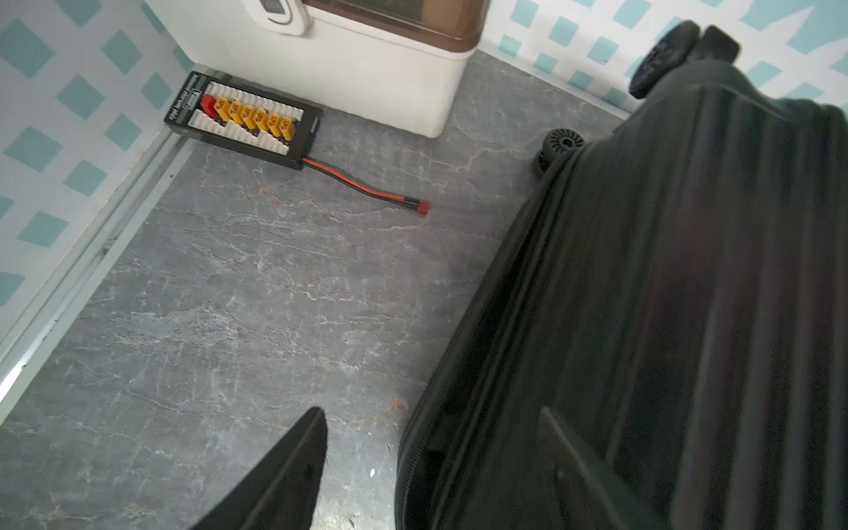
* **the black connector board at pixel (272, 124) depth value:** 13 inches.
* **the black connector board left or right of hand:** Left.
